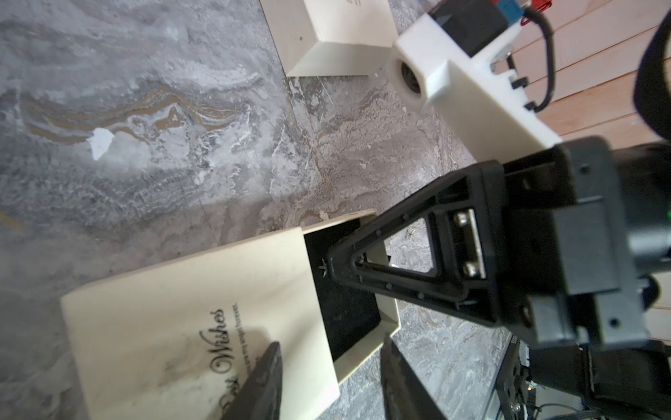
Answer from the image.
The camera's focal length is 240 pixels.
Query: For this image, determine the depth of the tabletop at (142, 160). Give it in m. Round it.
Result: The camera is 0.10 m from the tabletop at (142, 160).
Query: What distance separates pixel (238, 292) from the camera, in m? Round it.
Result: Around 0.09 m.
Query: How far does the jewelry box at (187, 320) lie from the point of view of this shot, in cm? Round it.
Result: The depth is 8 cm.
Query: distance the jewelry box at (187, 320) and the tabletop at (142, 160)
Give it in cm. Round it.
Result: ~7 cm
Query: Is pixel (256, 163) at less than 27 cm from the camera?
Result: yes
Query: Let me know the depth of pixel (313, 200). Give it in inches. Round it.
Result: The depth is 6 in.
